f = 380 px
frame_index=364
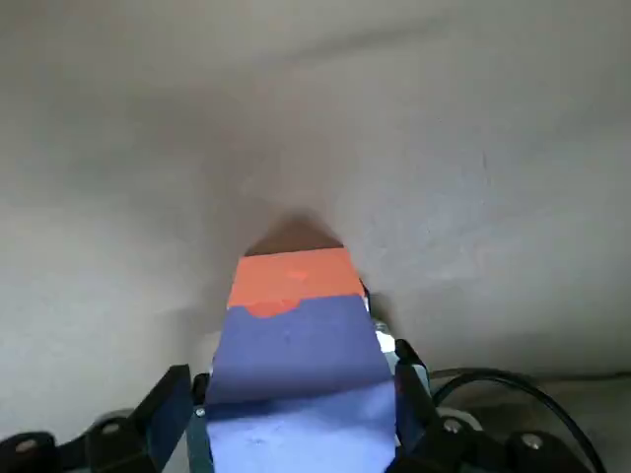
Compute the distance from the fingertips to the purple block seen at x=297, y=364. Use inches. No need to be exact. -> around 1 inch
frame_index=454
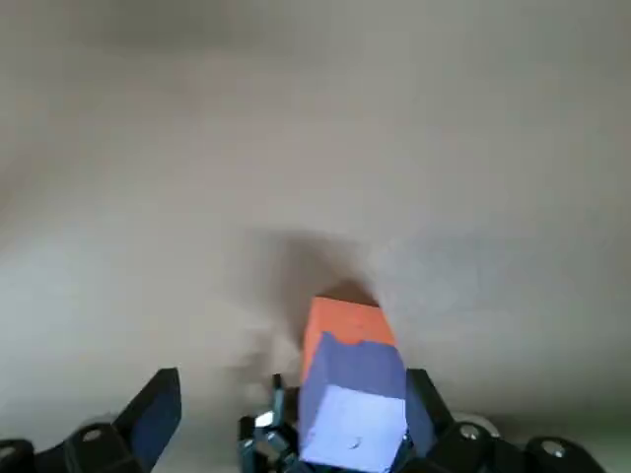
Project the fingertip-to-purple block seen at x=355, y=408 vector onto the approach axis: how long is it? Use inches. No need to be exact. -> around 3 inches
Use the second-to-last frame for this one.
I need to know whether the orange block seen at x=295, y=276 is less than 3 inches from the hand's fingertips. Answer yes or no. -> yes
